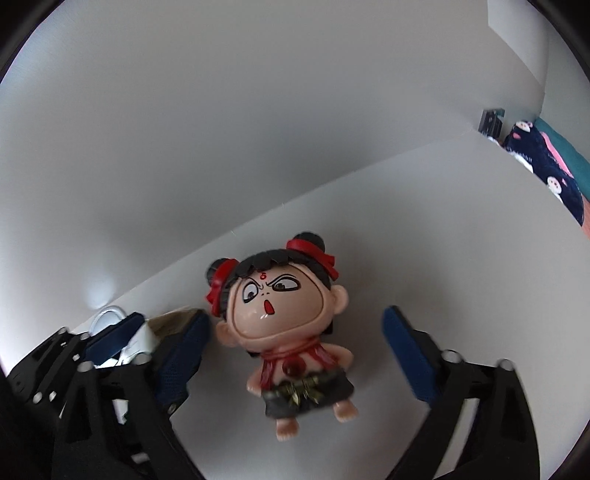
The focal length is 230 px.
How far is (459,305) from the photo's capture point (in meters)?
0.125

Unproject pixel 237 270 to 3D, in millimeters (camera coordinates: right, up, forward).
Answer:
(-26, -10, 99)

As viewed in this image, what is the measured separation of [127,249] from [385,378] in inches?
7.73

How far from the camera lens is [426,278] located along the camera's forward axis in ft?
0.460

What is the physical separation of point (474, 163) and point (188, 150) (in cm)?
31.9

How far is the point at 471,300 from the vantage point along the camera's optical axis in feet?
0.408

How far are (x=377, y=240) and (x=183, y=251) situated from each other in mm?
154

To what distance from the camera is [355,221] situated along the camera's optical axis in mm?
176

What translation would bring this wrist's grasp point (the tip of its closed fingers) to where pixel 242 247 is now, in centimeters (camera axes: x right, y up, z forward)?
(-4.3, 3.8, 4.4)

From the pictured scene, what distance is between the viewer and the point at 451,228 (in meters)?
0.162

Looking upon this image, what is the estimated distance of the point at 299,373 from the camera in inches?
3.02

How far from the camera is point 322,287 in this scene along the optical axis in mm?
93

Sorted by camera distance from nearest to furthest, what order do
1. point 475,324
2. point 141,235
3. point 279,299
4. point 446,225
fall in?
point 279,299
point 475,324
point 141,235
point 446,225

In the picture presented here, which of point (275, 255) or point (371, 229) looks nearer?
point (275, 255)

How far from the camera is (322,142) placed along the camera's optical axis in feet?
0.550

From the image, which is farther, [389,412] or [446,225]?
[446,225]

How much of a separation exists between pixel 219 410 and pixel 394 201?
20.9 cm

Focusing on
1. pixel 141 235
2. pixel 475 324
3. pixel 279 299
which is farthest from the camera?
pixel 141 235

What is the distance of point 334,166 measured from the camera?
7.61 inches

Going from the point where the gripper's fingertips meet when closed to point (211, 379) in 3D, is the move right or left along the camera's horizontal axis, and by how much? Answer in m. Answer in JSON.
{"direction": "left", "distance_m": 0.054}

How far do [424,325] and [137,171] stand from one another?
0.669 feet

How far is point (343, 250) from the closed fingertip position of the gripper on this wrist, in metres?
0.059

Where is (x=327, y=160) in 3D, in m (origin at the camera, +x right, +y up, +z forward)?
(0.027, 0.077, 0.183)

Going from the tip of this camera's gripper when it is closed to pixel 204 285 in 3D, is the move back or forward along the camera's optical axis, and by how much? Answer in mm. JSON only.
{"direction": "forward", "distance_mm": 28}

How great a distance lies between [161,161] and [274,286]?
0.103m

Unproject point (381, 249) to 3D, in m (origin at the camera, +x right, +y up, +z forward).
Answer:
(0.063, 0.000, 0.159)

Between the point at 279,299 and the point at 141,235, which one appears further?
the point at 141,235
